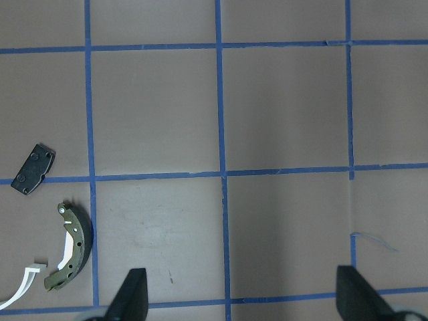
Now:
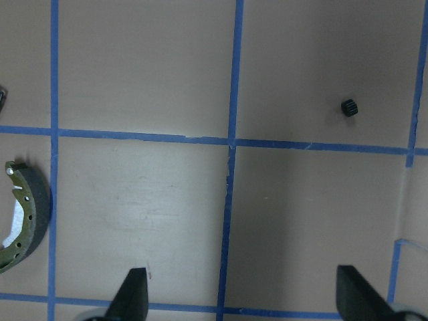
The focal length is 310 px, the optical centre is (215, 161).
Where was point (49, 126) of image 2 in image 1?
[88, 175]
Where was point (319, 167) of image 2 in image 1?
[288, 185]
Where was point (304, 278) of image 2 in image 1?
[287, 270]
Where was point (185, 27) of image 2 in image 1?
[183, 96]
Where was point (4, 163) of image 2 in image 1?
[56, 205]
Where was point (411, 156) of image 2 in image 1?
[352, 172]
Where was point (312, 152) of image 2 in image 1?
[282, 175]
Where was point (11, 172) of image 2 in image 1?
[63, 211]
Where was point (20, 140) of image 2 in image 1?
[67, 187]
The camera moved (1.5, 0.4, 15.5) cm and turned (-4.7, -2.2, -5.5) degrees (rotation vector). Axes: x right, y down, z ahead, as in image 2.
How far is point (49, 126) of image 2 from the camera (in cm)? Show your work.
In image 1: (88, 175)
Lens distortion: small
With the camera's turn undone = (88, 175) rotated by (4.7, 2.2, 5.5) degrees = (102, 138)
Parallax in x = 102 - 49 = 53 px
Pixels from centre = 102 - 215 = -113 px
Depth = (focal length · move right - pixels from centre · move ahead) / parallax = (310 · 1.5 - (-113) · 15.5) / 53 = (465 - (-1751.5)) / 53 = 2216.5 / 53 = 41.8 cm
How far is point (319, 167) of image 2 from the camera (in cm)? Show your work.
In image 1: (288, 185)
Lens distortion: small
With the camera's turn undone = (288, 185) rotated by (4.7, 2.2, 5.5) degrees = (299, 167)
Parallax in x = 299 - 319 = -20 px
Pixels from centre = 299 - 215 = 84 px
Depth = (focal length · move right - pixels from centre · move ahead) / parallax = (310 · 1.5 - 84 · 15.5) / (-20) = (465 - 1302) / (-20) = -837 / (-20) = 41.9 cm
